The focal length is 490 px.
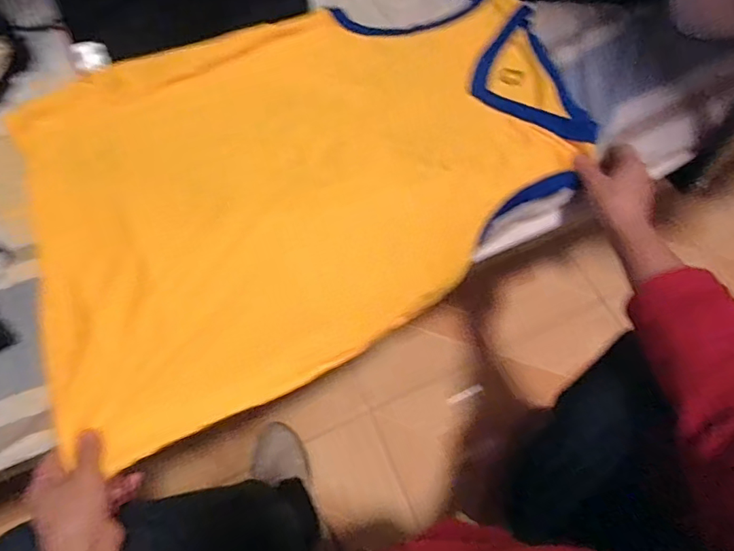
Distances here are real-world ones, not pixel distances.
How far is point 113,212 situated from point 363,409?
52.3 cm

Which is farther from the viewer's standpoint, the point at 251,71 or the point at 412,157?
the point at 251,71

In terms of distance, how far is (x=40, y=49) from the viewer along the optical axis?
0.647 metres

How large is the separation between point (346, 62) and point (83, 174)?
13.34 inches

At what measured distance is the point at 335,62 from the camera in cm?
61.4

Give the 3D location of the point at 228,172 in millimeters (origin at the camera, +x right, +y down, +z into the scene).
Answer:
(-161, -121, 570)

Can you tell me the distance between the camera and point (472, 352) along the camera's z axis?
907 millimetres

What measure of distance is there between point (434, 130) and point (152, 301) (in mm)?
367

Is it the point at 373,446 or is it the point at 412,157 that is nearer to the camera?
the point at 412,157

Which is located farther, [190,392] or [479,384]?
[479,384]

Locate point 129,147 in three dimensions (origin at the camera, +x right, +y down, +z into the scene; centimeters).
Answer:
(-27.7, -15.0, 57.5)

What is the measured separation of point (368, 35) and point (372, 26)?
0.122 feet

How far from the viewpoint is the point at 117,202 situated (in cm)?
54.9

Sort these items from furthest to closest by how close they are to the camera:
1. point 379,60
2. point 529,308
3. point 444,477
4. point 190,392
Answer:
point 529,308, point 444,477, point 379,60, point 190,392

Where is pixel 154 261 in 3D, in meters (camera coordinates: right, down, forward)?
(-0.226, -0.016, 0.531)

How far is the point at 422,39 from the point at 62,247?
1.628ft

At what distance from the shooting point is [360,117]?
1.904ft

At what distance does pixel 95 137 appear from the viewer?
580mm

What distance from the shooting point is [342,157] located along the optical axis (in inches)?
22.46

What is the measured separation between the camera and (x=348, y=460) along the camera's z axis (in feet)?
2.804

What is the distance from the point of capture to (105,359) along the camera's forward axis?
0.491 m

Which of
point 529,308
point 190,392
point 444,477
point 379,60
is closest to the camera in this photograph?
point 190,392

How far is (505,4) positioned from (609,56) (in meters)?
0.160
